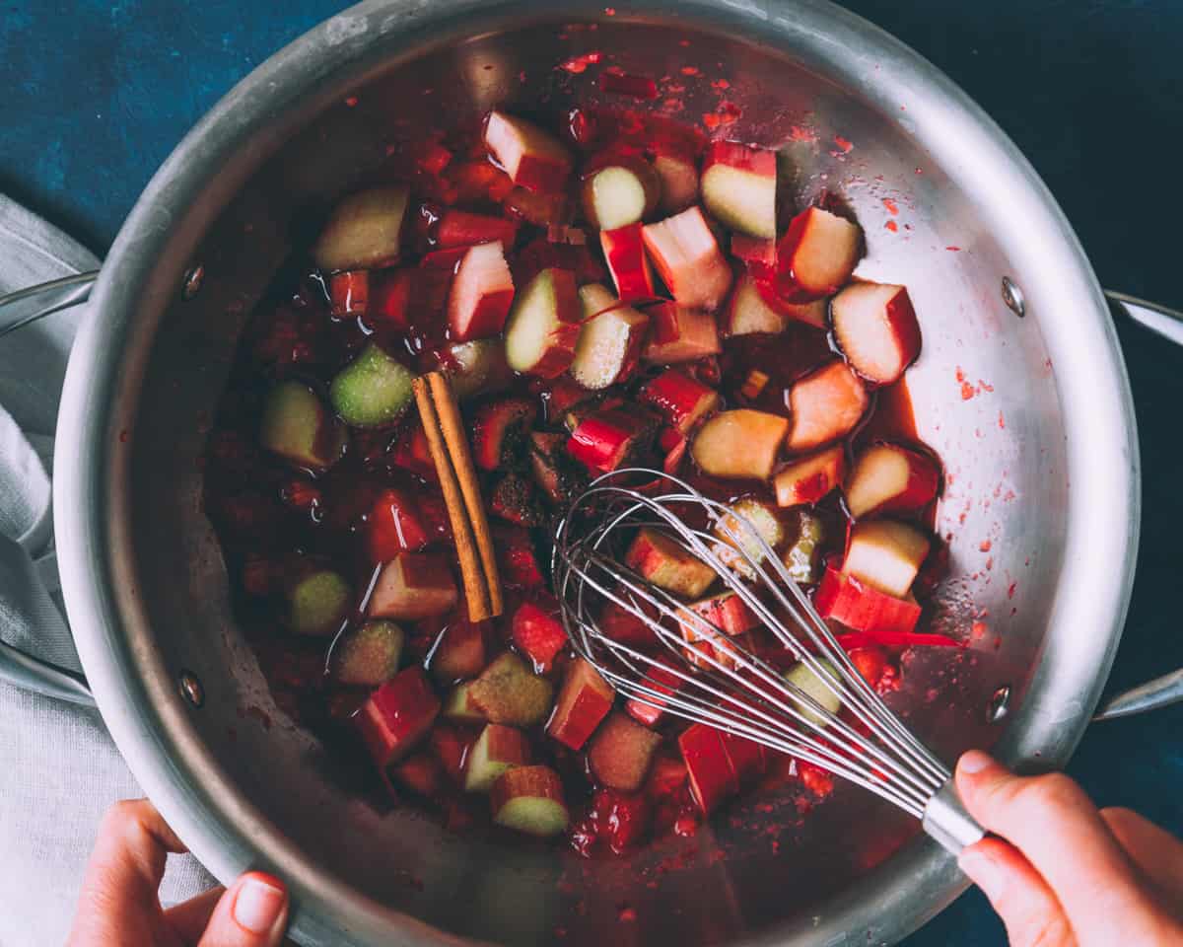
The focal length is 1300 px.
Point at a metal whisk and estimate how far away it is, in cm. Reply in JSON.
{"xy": [724, 661], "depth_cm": 40.7}
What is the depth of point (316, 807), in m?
0.372
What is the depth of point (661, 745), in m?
0.407
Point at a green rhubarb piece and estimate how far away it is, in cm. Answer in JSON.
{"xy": [372, 390], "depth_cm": 39.0}
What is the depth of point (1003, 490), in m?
0.385
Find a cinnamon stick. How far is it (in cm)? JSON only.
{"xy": [453, 504], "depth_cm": 38.7}
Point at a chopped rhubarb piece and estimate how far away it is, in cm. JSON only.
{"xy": [544, 325], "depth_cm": 39.0}
